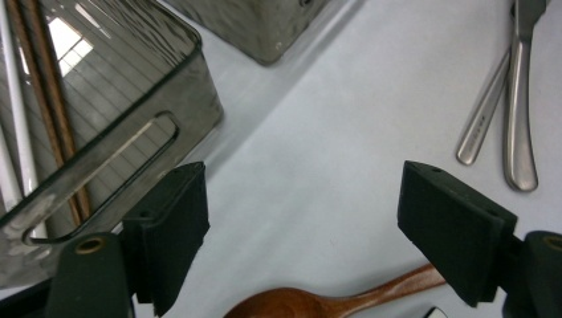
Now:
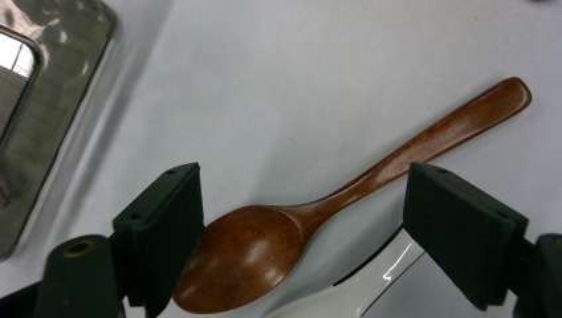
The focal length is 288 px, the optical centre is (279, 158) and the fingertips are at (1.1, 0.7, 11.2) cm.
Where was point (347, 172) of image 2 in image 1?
[371, 279]
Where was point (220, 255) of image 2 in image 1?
out of view
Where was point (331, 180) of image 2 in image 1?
[358, 282]
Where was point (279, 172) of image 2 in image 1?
[317, 265]
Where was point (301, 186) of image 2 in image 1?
[333, 281]
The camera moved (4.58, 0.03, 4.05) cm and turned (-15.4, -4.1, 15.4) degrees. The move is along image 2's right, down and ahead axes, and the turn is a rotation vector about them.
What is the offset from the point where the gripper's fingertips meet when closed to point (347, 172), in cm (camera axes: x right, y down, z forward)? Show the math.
Match in image 1: (371, 279)
Lens distortion: small
With the camera's turn undone = (371, 279) rotated by (15.4, 4.1, -15.4) degrees = (406, 169)
Parallax in x = 406 − 347 = 59 px
Pixels from centre = 406 − 279 = 127 px
Depth = (focal length × move right − pixels from centre × move ahead) ÷ parallax = (288 × 4.58 − 127 × 4.05) ÷ 59 = (1319.04 − 514.35) ÷ 59 = 804.69 ÷ 59 = 13.6 cm
Right of the camera = (x − centre x) × depth ÷ focal length = (347 − 279) × 13.6 ÷ 288 = 3.2 cm
Down from the camera = (y − centre y) × depth ÷ focal length = (172 − 158) × 13.6 ÷ 288 = 0.7 cm
Offset = (right, down, depth) − fingertips = (3.2, 0.7, 13.6) − (1.1, 0.7, 11.2) = (2.1, 0.0, 2.4) cm
Between the fingers? no
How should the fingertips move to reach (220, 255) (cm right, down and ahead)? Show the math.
Match in image 1: out of view, so can't triangulate
Depth by eye ≈ 12.9 cm
Right of the camera = (x − centre x) × depth ÷ focal length = (220 − 279) × 12.9 ÷ 288 = -2.6 cm
Down from the camera = (y − centre y) × depth ÷ focal length = (255 − 158) × 12.9 ÷ 288 = 4.3 cm
Offset = (right, down, depth) − fingertips = (-2.6, 4.3, 12.9) − (1.1, 0.7, 11.2) = (-3.7, 3.6, 1.7) cm
Between the fingers? no
